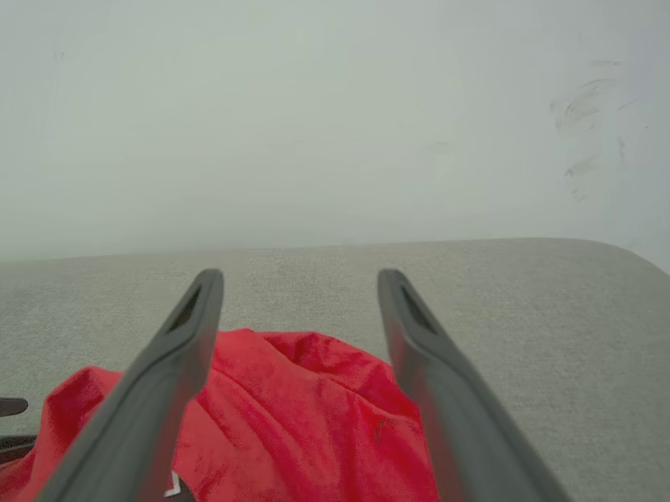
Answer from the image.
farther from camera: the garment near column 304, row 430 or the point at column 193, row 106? the point at column 193, row 106
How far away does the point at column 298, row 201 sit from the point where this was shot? 63.8 cm
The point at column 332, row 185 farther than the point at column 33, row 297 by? 22.3 cm
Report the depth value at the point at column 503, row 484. 6.1 cm
